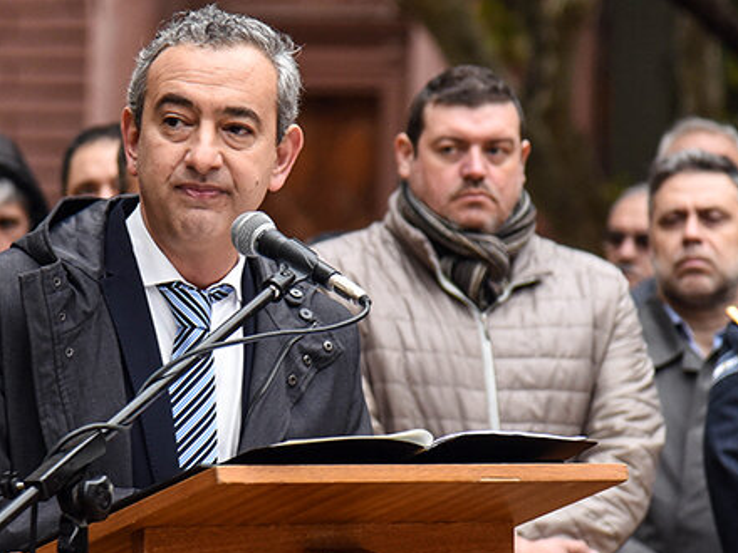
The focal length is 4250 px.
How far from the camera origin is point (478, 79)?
410 inches

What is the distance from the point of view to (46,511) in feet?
21.3

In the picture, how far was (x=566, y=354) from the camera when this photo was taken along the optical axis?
1011cm

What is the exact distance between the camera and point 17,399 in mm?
6872

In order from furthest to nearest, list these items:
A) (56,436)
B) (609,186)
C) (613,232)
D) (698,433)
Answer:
1. (609,186)
2. (613,232)
3. (698,433)
4. (56,436)

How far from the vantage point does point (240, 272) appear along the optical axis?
7180 mm

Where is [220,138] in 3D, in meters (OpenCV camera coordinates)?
(-0.24, -0.22, 6.91)

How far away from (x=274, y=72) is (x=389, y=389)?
284cm

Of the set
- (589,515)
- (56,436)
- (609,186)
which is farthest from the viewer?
(609,186)

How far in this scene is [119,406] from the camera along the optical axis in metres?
6.80

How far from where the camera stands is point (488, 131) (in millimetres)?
10251

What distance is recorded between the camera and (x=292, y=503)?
586 cm

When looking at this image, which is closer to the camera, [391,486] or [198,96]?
[391,486]

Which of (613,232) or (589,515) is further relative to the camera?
(613,232)

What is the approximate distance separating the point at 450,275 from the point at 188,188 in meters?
3.25

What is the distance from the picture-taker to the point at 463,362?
32.6ft

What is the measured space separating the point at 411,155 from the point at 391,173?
32994 millimetres

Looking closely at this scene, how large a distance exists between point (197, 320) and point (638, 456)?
316 cm

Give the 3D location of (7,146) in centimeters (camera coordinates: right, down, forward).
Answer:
(-105, -38, 1228)

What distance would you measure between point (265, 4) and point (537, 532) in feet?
112

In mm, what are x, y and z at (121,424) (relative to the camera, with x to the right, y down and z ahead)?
(-353, 212, 6053)

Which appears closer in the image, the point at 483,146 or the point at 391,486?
the point at 391,486

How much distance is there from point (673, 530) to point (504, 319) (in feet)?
4.88
